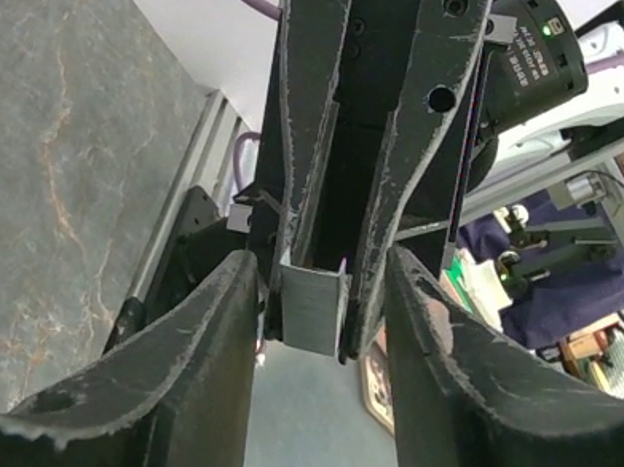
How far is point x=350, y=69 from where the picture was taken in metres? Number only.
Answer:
0.220
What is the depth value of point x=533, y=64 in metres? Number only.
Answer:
0.287
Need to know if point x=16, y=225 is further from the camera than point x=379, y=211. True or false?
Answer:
True.
